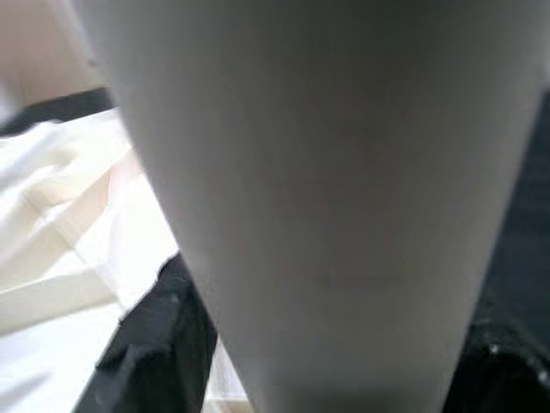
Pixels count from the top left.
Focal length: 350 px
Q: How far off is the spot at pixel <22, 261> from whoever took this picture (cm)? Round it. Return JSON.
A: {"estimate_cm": 28}
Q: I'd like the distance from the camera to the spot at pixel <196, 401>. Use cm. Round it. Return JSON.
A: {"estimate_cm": 7}
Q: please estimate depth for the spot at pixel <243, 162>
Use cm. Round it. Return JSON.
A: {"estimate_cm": 4}
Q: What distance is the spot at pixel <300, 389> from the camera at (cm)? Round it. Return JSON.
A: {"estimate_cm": 6}
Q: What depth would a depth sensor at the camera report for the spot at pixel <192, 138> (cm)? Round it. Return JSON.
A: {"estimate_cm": 4}
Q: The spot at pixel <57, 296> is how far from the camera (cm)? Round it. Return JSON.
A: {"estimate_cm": 25}
